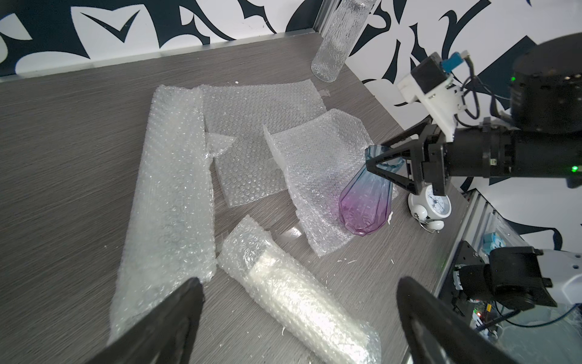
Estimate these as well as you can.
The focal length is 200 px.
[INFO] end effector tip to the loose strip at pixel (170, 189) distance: 0.216m
